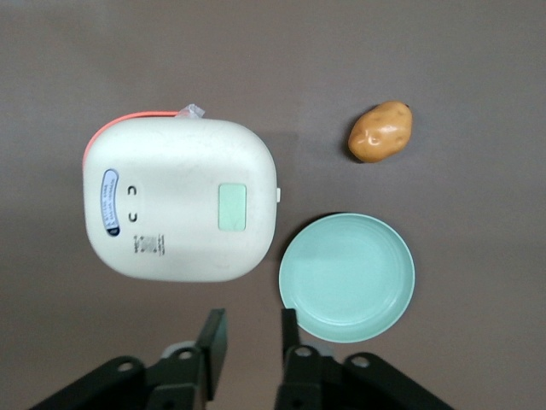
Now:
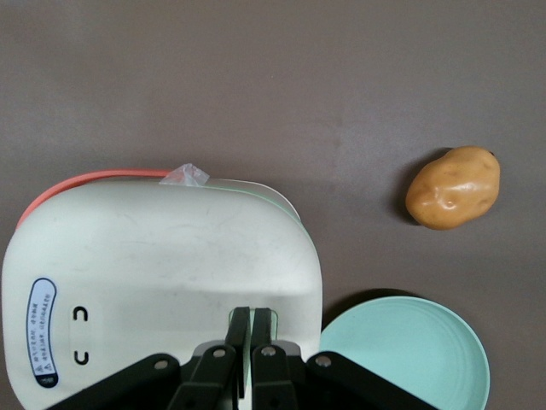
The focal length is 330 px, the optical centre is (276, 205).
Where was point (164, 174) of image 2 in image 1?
[176, 113]
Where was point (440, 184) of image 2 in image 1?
[368, 127]
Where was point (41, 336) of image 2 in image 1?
[109, 204]
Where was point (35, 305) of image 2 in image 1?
[105, 186]
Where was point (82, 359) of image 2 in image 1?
[133, 218]
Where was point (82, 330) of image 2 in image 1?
[133, 200]
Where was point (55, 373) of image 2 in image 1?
[117, 227]
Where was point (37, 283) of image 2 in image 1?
[106, 172]
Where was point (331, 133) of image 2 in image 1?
[294, 96]
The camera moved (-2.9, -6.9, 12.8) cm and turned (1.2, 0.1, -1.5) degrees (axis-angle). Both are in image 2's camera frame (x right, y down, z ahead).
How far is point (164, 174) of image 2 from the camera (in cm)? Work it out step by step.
In image 1: (176, 113)
Lens distortion: small
Corrected for the turn = (176, 113) rotated by (-1.2, -0.1, 1.5) degrees = (178, 118)
Disparity in y = 118 - 174 = -56 px
Pixels from centre = 118 - 205 = -87 px
Depth = (focal length * move down - pixels from centre * move ahead) / disparity = (330 * (-6.9) - (-87) * 12.8) / (-56) = (-2277 - (-1113.6)) / (-56) = -1163.4 / (-56) = 20.8 cm
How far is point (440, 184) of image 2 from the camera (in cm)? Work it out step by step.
In image 1: (368, 127)
Lens distortion: small
Corrected for the turn = (368, 127) rotated by (-1.2, -0.1, 1.5) degrees = (369, 137)
Disparity in x = 369 - 440 = -71 px
Pixels from centre = 369 - 276 = 93 px
Depth = (focal length * move right - pixels from centre * move ahead) / disparity = (330 * (-2.9) - 93 * 12.8) / (-71) = (-957 - 1190.4) / (-71) = -2147.4 / (-71) = 30.2 cm
